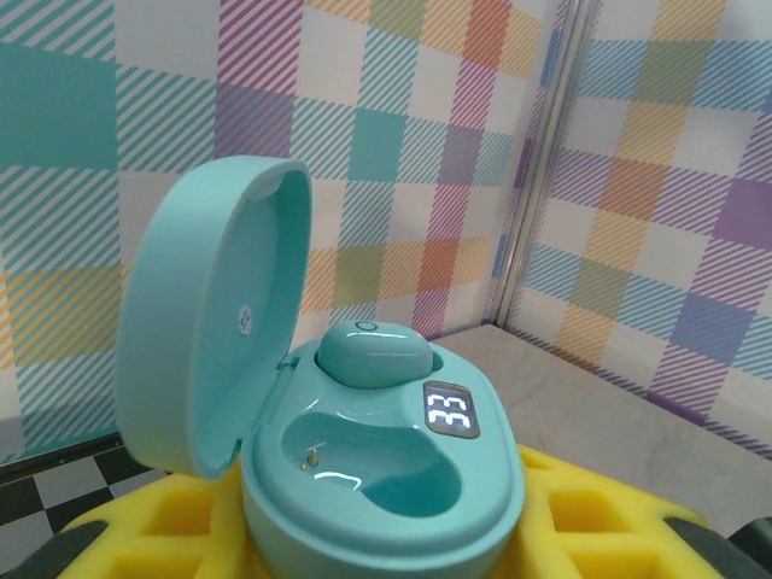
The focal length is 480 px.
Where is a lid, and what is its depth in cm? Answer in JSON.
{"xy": [212, 240], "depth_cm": 5.0}
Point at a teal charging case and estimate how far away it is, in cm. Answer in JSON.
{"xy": [374, 440], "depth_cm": 7.0}
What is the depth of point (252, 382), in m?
0.079
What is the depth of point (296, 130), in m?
0.525
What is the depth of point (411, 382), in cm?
8.3
